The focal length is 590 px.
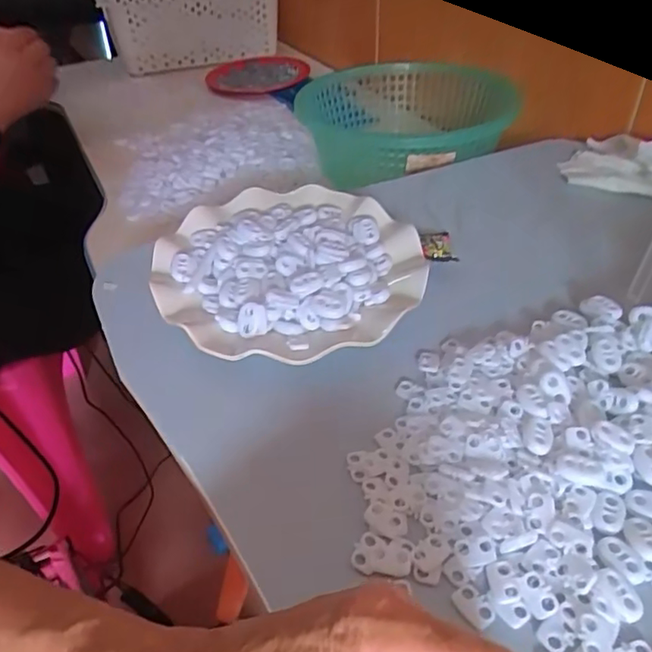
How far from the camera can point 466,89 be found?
2.213ft

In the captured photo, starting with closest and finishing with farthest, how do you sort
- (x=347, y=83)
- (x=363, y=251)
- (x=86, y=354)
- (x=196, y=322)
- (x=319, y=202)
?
(x=196, y=322) < (x=363, y=251) < (x=319, y=202) < (x=347, y=83) < (x=86, y=354)

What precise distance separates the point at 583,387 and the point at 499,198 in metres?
0.210

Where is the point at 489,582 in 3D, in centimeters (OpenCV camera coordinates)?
(7.1, 11.2, 25.6)

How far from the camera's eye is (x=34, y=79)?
0.743 metres

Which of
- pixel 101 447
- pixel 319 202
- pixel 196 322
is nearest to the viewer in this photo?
pixel 196 322

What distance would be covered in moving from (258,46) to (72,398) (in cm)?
69.7

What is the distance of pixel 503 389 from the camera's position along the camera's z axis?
331mm

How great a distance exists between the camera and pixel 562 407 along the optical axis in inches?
12.47

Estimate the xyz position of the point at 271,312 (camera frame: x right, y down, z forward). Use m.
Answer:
(-0.033, -0.008, 0.358)

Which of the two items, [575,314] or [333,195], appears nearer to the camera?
[575,314]

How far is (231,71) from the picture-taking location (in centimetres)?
100.9

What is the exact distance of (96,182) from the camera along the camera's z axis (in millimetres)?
771

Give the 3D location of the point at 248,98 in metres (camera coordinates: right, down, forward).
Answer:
(-0.120, -0.351, 0.905)

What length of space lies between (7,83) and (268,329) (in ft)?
2.102

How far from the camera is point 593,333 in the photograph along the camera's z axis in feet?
1.176

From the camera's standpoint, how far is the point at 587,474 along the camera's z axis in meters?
0.285

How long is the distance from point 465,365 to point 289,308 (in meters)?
0.111

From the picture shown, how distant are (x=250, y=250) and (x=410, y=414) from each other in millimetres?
159

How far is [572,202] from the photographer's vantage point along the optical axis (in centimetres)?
49.1

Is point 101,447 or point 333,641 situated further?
point 101,447

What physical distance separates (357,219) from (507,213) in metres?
0.133

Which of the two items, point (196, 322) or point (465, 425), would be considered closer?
point (465, 425)
